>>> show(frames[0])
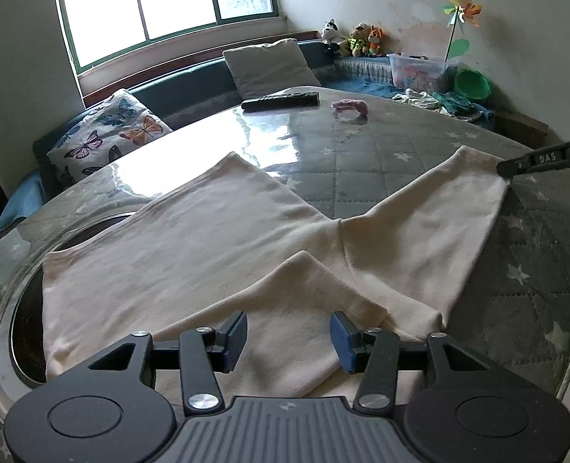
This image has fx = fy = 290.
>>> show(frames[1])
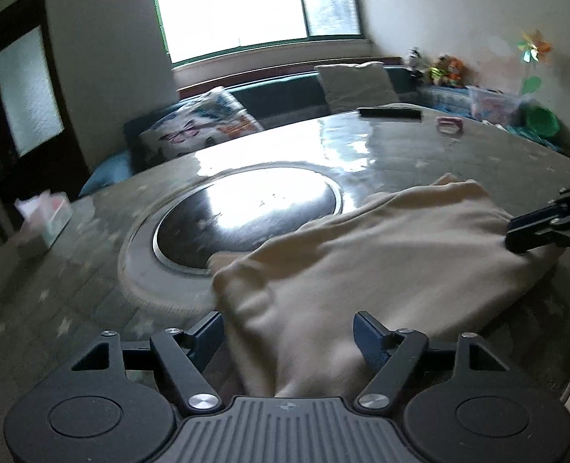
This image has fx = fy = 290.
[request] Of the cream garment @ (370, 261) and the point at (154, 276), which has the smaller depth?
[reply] the cream garment @ (370, 261)
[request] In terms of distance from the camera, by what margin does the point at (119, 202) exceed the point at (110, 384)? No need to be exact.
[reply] 16 inches
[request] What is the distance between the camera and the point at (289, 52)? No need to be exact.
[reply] 94 inches
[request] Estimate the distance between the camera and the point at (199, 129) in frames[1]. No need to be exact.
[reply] 59 inches
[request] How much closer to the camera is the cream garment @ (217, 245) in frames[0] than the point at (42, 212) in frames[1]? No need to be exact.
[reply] 5 inches
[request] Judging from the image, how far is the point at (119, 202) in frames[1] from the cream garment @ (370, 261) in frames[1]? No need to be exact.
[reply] 18 inches
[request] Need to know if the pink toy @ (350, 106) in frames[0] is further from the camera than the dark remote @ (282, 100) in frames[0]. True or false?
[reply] false
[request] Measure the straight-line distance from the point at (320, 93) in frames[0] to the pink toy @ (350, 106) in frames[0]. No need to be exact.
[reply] 7 inches
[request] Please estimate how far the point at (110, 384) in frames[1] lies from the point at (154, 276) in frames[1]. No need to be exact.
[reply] 9 inches
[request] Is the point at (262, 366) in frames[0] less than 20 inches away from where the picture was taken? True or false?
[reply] true
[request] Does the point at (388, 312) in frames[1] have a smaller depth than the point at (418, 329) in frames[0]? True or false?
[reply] false
